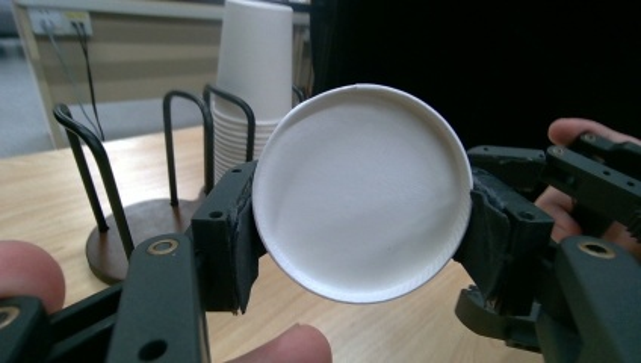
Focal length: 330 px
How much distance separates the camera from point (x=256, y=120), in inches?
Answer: Approximately 11.0 inches
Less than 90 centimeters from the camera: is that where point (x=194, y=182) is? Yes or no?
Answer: Yes
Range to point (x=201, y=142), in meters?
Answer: Approximately 0.472 meters
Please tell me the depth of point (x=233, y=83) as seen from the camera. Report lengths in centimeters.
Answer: Approximately 26.8 centimeters
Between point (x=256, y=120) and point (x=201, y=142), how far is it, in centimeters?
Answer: Approximately 22.6 centimeters
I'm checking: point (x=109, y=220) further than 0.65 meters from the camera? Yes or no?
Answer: No
